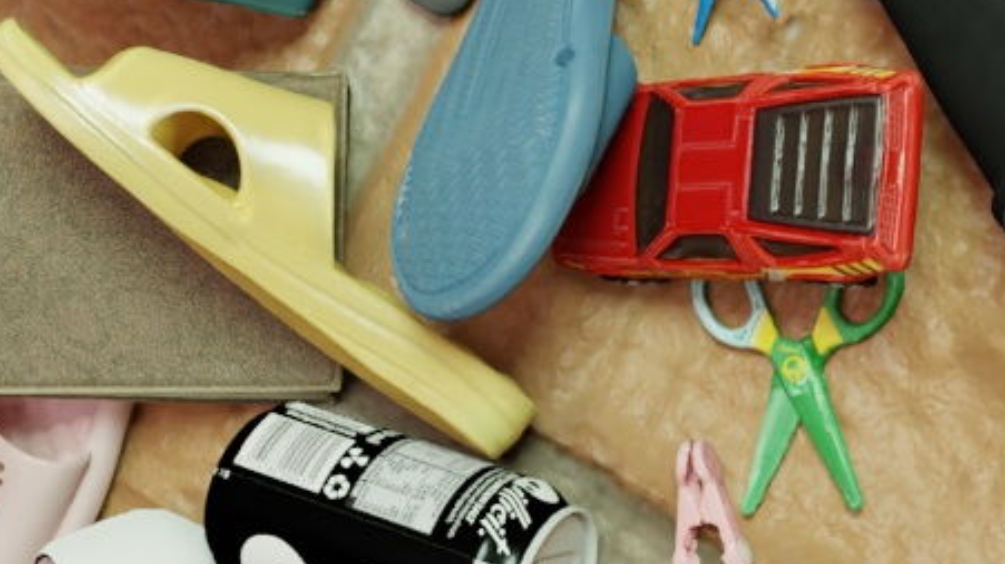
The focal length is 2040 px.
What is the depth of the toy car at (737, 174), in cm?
79.5
